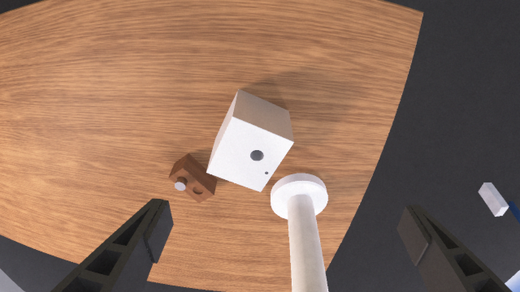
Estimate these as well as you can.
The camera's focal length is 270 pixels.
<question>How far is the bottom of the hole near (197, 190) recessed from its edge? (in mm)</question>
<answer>4</answer>
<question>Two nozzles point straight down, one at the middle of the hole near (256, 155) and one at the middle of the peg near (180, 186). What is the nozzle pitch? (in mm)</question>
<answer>129</answer>
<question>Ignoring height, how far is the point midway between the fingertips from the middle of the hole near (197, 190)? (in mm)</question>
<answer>211</answer>
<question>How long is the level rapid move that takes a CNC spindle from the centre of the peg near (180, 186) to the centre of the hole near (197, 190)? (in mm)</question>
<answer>27</answer>
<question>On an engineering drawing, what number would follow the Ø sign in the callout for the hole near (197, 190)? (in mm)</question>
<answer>16</answer>
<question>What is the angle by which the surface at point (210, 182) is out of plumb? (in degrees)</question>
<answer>0</answer>
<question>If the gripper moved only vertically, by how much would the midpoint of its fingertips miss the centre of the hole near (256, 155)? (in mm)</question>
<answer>94</answer>
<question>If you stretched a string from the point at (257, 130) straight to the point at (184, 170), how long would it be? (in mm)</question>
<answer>138</answer>
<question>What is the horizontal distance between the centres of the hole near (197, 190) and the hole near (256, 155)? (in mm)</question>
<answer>126</answer>
